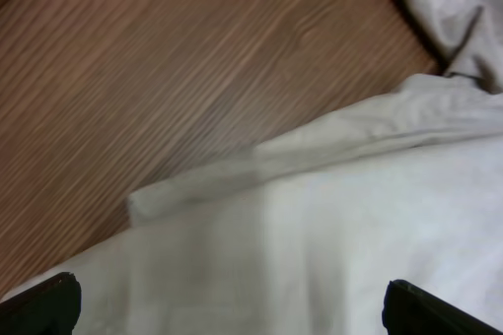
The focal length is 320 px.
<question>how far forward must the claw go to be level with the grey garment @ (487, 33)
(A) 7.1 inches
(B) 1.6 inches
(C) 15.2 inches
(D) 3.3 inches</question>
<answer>A</answer>
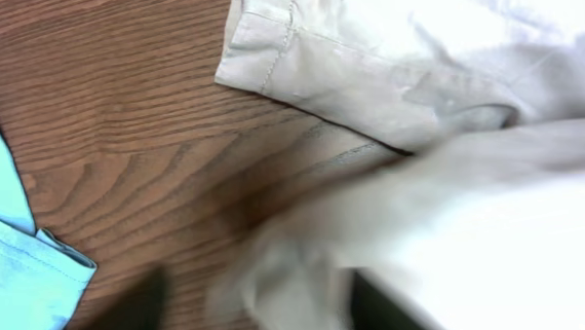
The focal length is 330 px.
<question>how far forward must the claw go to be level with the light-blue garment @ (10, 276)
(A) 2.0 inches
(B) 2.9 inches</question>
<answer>B</answer>
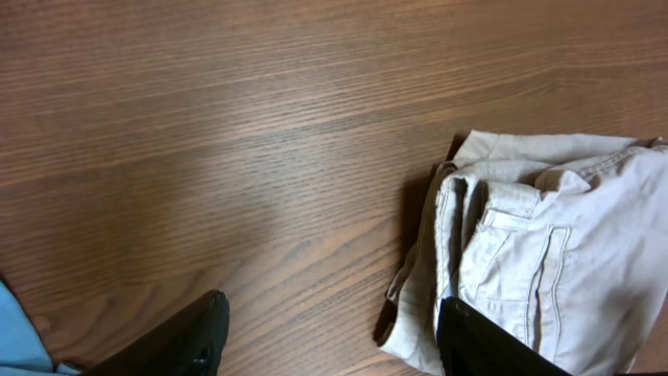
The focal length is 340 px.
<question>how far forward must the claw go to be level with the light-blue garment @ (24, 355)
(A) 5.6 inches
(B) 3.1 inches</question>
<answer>B</answer>
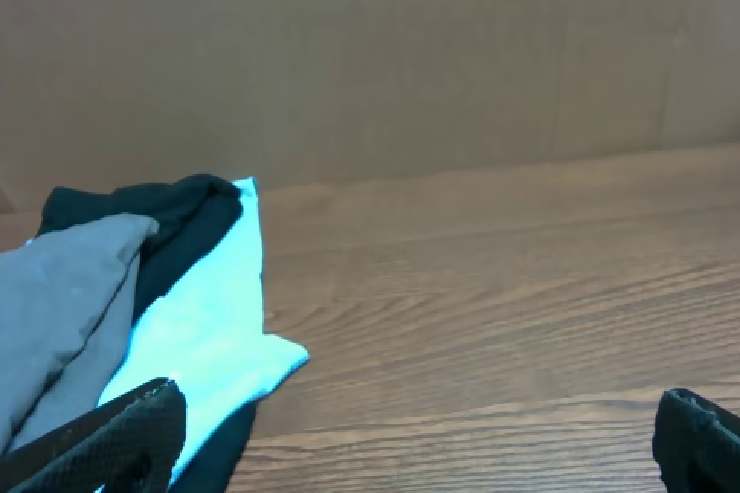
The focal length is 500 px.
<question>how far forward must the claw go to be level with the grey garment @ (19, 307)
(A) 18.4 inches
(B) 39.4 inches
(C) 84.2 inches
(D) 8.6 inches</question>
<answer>D</answer>
